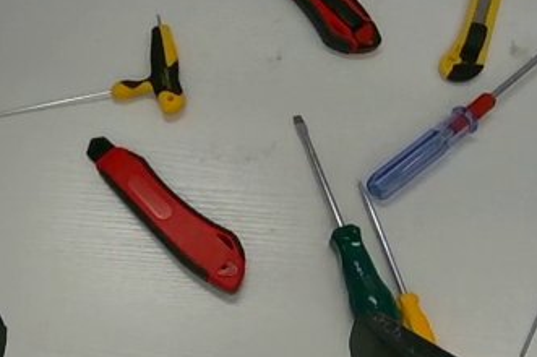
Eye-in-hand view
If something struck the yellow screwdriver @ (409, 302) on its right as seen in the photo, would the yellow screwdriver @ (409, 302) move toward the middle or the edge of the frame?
the middle
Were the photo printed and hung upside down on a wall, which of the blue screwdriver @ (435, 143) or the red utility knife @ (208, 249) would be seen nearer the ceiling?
the red utility knife
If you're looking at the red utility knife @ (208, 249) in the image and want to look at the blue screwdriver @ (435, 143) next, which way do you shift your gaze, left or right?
right
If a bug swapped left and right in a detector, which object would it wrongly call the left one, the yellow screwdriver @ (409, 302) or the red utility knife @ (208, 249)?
the yellow screwdriver
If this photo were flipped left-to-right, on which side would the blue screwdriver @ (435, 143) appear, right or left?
left
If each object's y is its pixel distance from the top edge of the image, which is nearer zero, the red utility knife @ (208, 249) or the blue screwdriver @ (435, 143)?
the blue screwdriver
